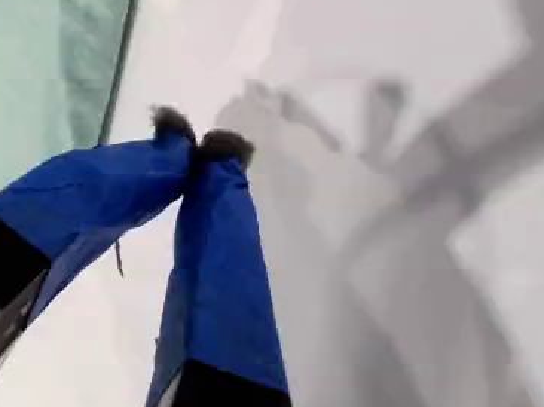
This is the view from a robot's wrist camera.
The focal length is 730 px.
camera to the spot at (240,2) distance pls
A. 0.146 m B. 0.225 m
B
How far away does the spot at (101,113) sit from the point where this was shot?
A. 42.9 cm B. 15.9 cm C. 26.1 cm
C
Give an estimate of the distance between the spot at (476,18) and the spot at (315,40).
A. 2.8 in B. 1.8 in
B
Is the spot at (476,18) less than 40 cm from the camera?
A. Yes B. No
A
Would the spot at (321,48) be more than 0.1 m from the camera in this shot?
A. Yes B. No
A
